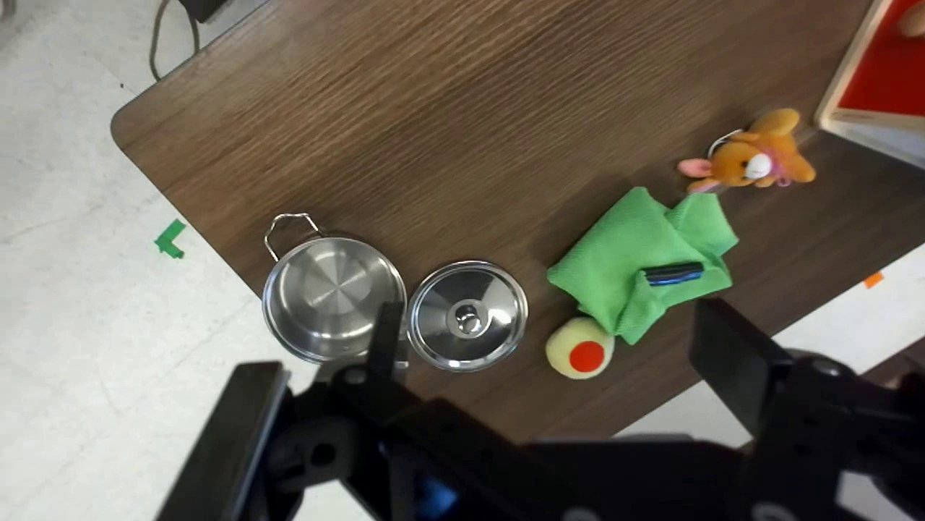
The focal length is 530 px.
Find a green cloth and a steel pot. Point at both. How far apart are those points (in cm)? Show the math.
Green cloth: pixel (637, 252), depth ≈ 40.5 cm
Steel pot: pixel (332, 297), depth ≈ 41.5 cm
Difference in the image plane ≈ 23.7 cm
Depth difference = 41.5 - 40.5 = 1.0 cm
Total distance = sqrt(difference in the image plane^2 + depth difference^2) = sqrt(23.7^2 + 1.0^2) = 23.7 cm
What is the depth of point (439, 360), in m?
0.446
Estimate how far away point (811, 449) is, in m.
0.080
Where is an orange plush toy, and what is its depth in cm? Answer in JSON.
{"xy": [752, 159], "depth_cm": 37.6}
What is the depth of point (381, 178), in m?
0.391
